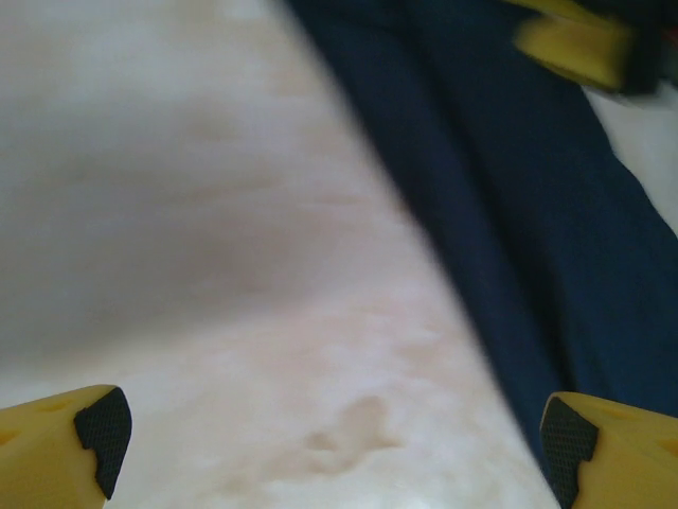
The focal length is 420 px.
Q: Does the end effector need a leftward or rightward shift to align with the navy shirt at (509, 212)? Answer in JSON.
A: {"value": "right"}
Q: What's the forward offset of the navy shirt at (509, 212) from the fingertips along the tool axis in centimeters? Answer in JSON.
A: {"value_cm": 15.1}
